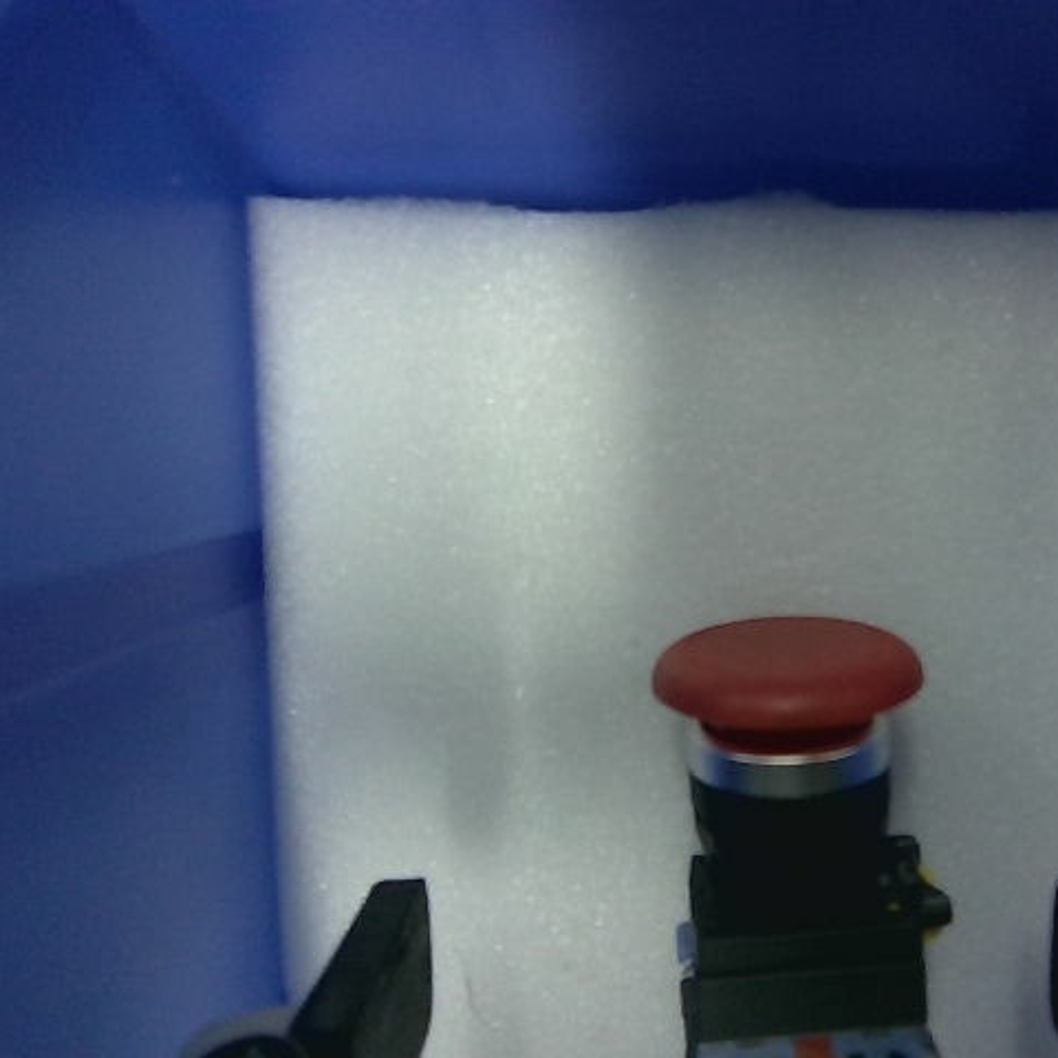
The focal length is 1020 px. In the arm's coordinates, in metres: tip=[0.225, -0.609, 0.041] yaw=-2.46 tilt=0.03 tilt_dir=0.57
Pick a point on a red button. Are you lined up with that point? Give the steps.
Red button: pixel (765, 682)
Going straight down, the gripper lands at: (750, 898)
Gap right in the picture ≈ 0.002 m
Gap up in the picture ≈ 0.037 m
Picture right, in the arm's axes = (cos(yaw), sin(yaw)) = (cos(-2.46), sin(-2.46)) = (-0.777, -0.630)
Picture up, in the arm's axes = (-sin(yaw), cos(yaw)) = (0.630, -0.777)
Move = gap right · picture right + gap up · picture up = 0.002 · (-0.777, -0.630) + 0.037 · (0.630, -0.777) = (0.022, -0.030) m
New position = tip + move = (0.225, -0.609) + (0.022, -0.030) = (0.247, -0.639) m
Length of the move = √(0.022² + (-0.030)²) = 0.037 m
Lined up (within 0.02 m)? 0.037 ≥ 0.02, so no
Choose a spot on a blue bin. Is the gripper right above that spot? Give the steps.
Blue bin: pixel (124, 122)
Going straight down, the gripper lands at: (750, 898)
Gap right in the picture ≈ -0.083 m
Gap up in the picture ≈ 0.115 m
Picture right, in the arm's axes = (cos(yaw), sin(yaw)) = (cos(-2.46), sin(-2.46)) = (-0.777, -0.630)
Picture up, in the arm's axes = (-sin(yaw), cos(yaw)) = (0.630, -0.777)
Move = gap right · picture right + gap up · picture up = -0.083 · (-0.777, -0.630) + 0.115 · (0.630, -0.777) = (0.137, -0.037) m
New position = tip + move = (0.225, -0.609) + (0.137, -0.037) = (0.362, -0.646) m
Length of the move = √(0.137² + (-0.037)²) = 0.142 m
Lined up (within 0.02 m)? 0.142 ≥ 0.02, so no
